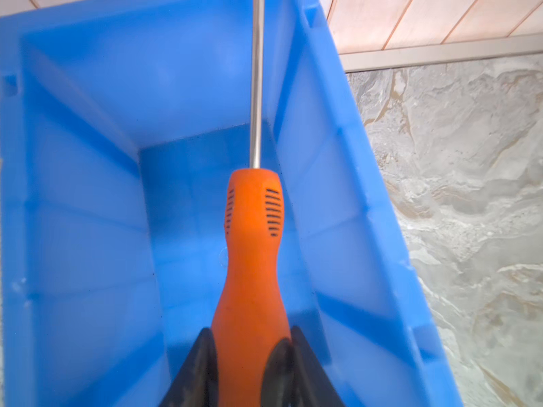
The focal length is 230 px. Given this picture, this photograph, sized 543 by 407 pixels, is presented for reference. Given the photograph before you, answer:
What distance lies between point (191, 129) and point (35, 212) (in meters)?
0.132

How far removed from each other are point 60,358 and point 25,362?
0.042ft

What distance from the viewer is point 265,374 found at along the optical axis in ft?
0.212

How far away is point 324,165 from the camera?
0.128m

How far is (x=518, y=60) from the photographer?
0.863 feet

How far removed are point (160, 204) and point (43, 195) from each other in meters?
0.099

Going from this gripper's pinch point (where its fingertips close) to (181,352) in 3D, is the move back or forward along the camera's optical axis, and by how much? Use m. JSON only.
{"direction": "forward", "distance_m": 0.081}

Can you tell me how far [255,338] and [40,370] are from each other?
8.8 cm

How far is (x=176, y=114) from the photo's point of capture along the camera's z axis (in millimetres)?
178

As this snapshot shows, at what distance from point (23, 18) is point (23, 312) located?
0.130m

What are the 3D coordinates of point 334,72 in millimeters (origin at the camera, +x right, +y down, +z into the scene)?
(28, -57, 110)

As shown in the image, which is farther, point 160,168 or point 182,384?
point 160,168

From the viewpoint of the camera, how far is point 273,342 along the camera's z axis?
0.226ft

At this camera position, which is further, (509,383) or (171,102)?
(509,383)

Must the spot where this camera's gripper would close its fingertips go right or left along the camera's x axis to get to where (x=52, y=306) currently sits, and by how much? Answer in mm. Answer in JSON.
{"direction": "left", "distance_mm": 86}

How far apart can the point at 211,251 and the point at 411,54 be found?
292mm

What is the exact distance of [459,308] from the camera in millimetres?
205

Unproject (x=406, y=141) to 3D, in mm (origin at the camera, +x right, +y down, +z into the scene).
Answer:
(127, -55, 233)

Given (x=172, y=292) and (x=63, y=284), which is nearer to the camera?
(x=63, y=284)

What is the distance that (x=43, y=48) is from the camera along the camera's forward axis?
108 mm

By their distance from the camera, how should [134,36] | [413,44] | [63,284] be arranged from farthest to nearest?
[413,44] → [134,36] → [63,284]

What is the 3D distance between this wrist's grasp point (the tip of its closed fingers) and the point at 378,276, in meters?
0.059

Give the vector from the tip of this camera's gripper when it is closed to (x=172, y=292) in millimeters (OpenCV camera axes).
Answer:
(-74, 17, 89)

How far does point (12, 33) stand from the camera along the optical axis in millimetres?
100

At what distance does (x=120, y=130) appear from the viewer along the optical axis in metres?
0.175

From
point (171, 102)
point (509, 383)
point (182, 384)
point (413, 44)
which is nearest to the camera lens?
point (182, 384)

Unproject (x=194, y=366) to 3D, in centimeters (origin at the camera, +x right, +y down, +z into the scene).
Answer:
(-2.4, 4.7, 6.8)
